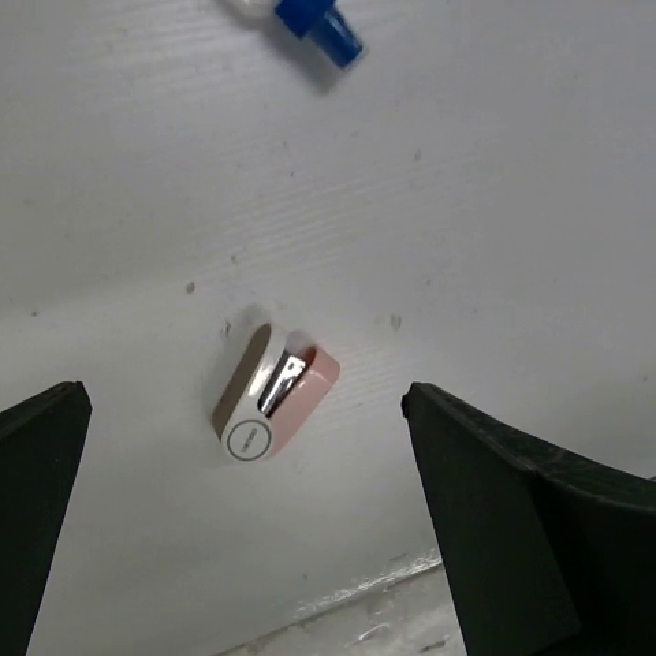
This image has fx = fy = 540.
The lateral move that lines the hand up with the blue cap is 1.3 in to the right.
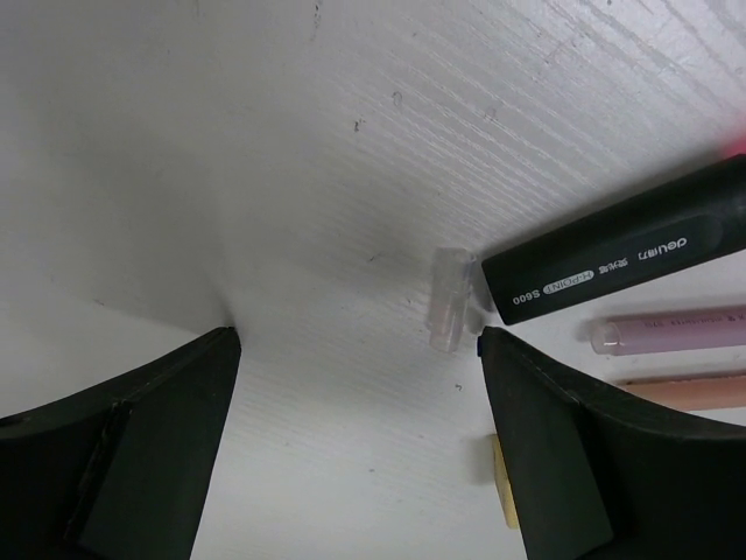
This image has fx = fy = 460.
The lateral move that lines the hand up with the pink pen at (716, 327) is 4.6 in to the right.
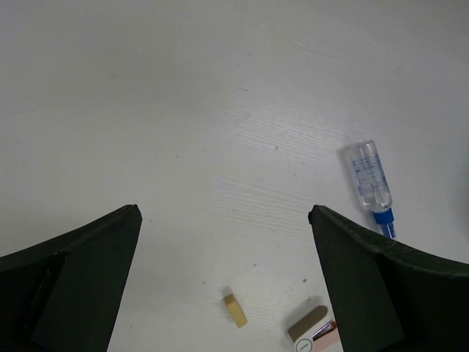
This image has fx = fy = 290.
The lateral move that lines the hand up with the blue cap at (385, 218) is 7.6 in to the right.
